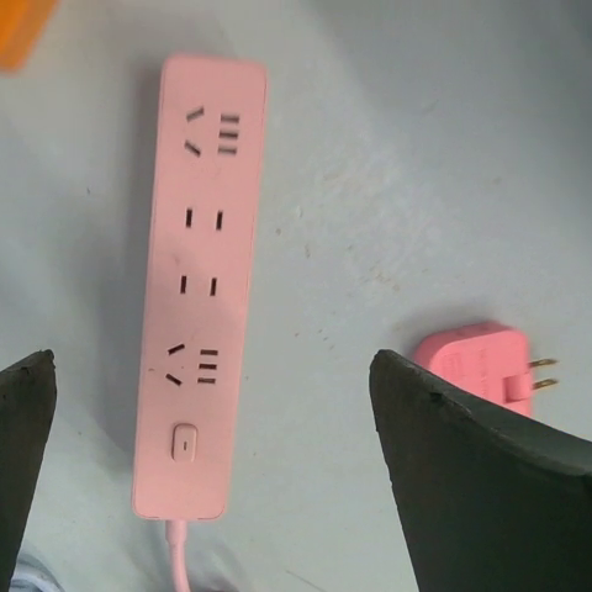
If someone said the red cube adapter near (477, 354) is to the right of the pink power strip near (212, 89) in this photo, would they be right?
Yes

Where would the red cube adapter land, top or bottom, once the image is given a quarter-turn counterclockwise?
Top

